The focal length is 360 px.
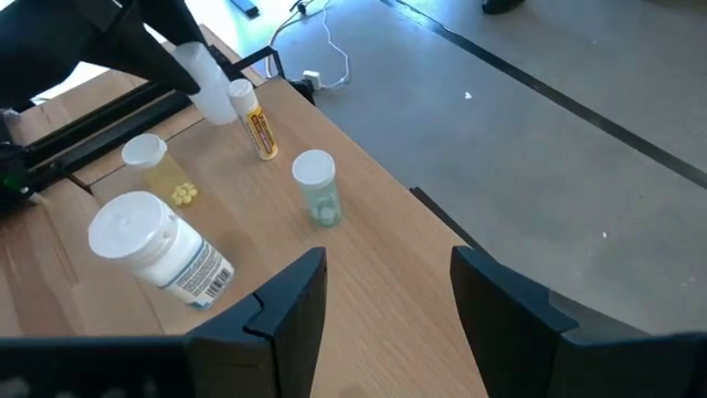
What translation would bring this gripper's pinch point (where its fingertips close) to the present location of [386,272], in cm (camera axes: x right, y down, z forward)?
(0.7, 3.2, 13.9)

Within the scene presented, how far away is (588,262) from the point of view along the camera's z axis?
4.056 feet

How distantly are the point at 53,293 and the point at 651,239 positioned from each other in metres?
1.641

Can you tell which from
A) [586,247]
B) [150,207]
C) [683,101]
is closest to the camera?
[150,207]

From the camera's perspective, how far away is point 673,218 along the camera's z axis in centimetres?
130.0

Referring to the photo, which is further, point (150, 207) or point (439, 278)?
point (439, 278)

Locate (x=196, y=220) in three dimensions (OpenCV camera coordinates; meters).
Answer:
(-0.131, 0.016, 0.284)

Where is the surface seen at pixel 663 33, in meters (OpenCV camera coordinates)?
(1.564, -0.858, 1.822)

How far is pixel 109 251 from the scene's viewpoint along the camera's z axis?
0.176 m

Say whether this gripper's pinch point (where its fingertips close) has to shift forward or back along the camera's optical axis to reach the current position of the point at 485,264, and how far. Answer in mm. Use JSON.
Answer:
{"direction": "back", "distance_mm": 20}

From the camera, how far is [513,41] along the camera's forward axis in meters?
1.874

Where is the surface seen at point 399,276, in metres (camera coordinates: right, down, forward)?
(0.027, 0.053, 0.246)

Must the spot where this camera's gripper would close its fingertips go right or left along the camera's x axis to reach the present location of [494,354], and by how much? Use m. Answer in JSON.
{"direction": "right", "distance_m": 0.019}

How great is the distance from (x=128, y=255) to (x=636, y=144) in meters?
1.845

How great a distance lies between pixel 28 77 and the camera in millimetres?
199

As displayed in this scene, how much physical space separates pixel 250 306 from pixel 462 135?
1.604 meters

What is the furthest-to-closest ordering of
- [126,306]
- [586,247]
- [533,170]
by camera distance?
[533,170], [586,247], [126,306]

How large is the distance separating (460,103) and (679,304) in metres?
1.109

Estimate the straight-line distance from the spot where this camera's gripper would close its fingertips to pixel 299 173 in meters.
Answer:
0.127

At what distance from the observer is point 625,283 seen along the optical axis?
1.190 metres

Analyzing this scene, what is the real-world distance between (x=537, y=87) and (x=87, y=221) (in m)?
1.806

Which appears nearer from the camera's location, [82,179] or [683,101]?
[82,179]

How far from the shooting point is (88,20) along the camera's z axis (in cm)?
19.1

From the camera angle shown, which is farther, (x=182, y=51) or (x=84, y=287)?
(x=84, y=287)

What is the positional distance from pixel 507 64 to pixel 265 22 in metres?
1.389

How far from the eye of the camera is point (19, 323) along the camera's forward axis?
0.396 metres

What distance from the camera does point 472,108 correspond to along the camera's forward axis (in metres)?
1.647
